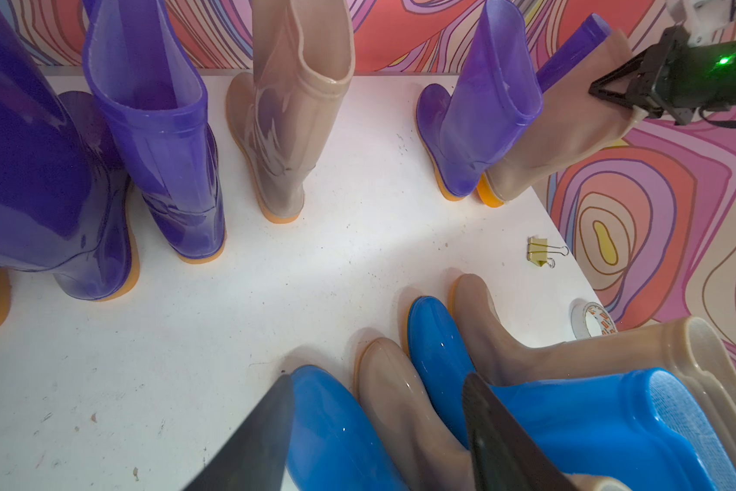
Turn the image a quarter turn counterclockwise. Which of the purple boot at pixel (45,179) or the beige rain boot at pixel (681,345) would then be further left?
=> The purple boot.
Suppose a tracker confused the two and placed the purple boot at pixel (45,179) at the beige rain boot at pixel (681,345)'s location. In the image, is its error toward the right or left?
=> Right.
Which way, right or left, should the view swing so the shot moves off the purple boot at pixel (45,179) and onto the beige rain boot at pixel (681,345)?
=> Right.
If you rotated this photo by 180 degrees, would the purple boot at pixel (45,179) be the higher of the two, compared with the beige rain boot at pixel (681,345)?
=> No.
